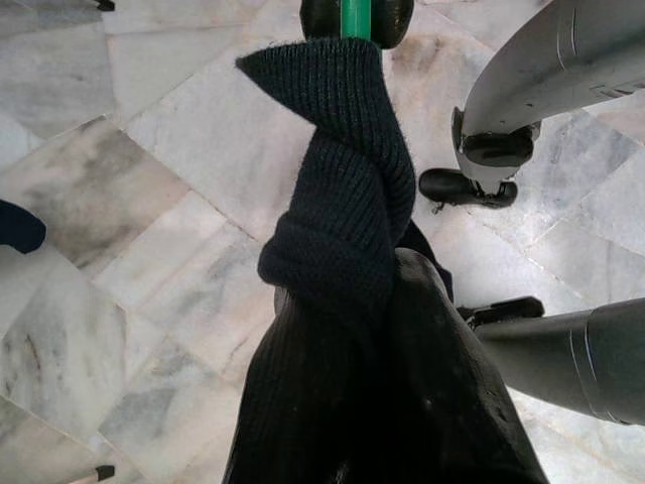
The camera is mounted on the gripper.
The spot at [141, 210] further away than the spot at [288, 58]?
Answer:
yep
Roughly how far is the spot at [446, 189] from the spot at [482, 107] in the actual scene?
Answer:
around 333 mm
Please identify which of the spot at [482, 107] and the spot at [446, 189] is nearest the camera.
Answer:
the spot at [482, 107]
